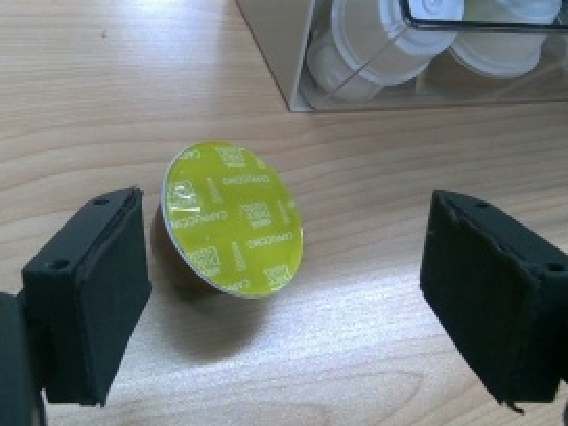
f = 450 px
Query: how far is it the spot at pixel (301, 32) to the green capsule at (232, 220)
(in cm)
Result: approx 11.6 cm
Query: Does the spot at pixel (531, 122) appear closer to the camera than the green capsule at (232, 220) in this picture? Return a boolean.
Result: False
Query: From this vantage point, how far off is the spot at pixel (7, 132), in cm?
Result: Approximately 18.2 cm.
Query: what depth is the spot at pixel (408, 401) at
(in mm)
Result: Estimated at 156 mm.
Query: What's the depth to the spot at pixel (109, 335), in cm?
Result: Approximately 8.1 cm.
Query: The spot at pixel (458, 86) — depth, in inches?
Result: Approximately 9.9 in.
